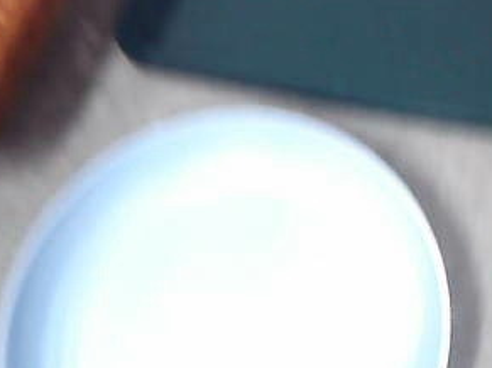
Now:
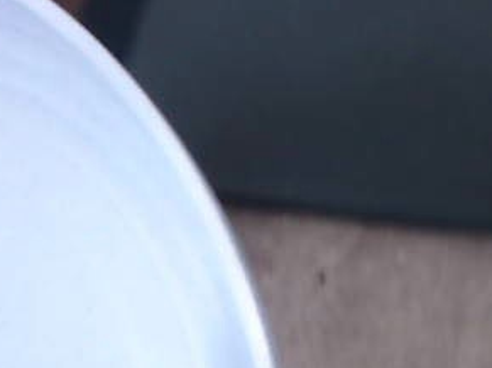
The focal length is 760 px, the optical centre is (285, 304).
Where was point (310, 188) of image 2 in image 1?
[358, 83]
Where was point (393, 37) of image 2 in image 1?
out of view
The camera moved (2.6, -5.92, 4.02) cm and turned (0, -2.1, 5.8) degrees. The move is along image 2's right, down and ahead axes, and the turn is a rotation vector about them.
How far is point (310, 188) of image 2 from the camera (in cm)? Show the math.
Match in image 1: (358, 83)
Lens distortion: small
Corrected for the turn = (358, 83) rotated by (0, 2.1, -5.8) degrees = (363, 75)
Parallax in y = 75 − 188 = -113 px
Pixels from centre = 75 − 304 = -229 px
Depth = (focal length × move down − pixels from centre × move ahead) / parallax = (760 × (-5.92) − (-229) × 4.02) / (-113) = (-4499.2 − (-920.58)) / (-113) = -3578.62 / (-113) = 31.7 cm
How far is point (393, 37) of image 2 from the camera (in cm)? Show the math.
Match in image 1: out of view, so can't triangulate
Depth by eye ≈ 32.2 cm
